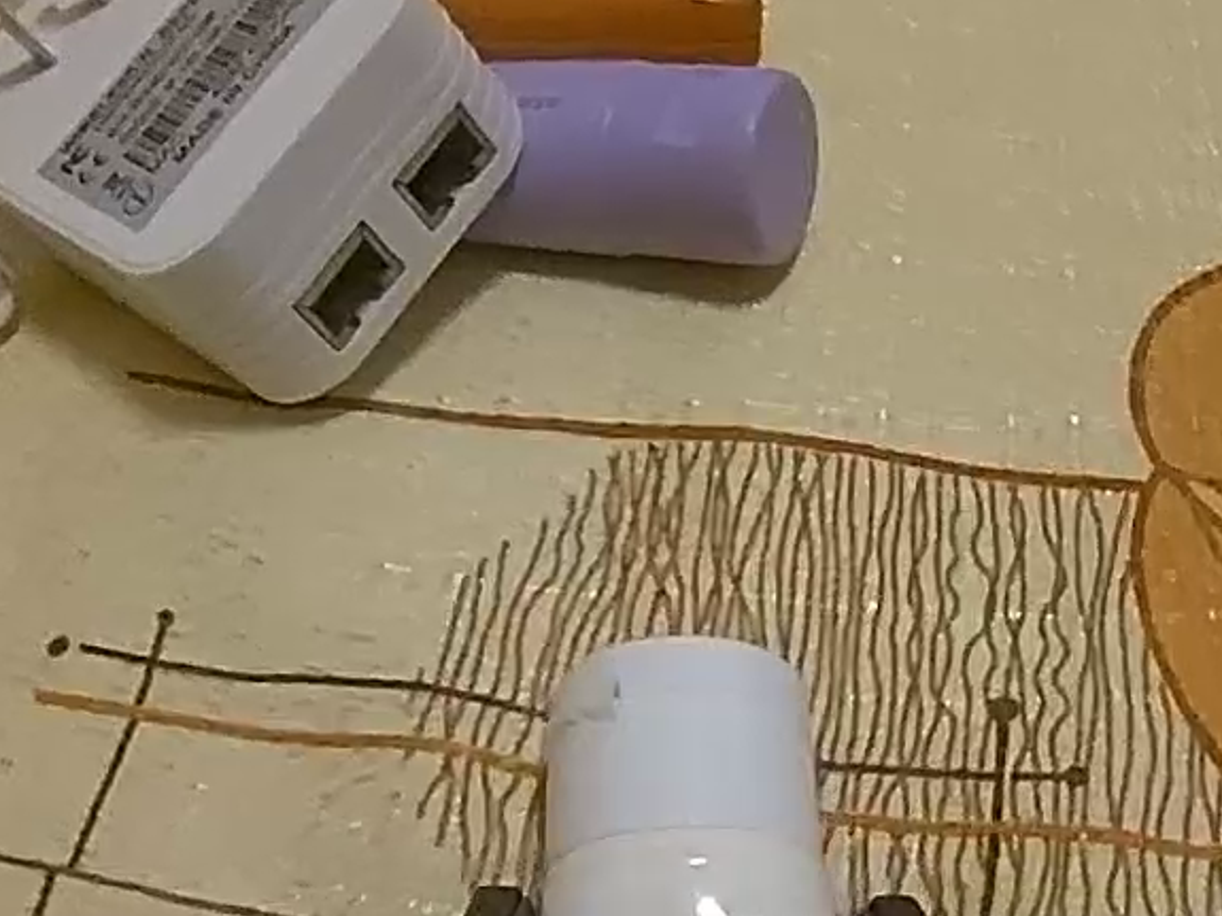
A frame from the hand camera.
(1) Someone behind the camera has a finger on the purple tube. Should I tell them to slide it left or right to reach the white plug adapter?
Solution: left
(2) Which side of the image centre is crowded by the white plug adapter, left or right?
Solution: left
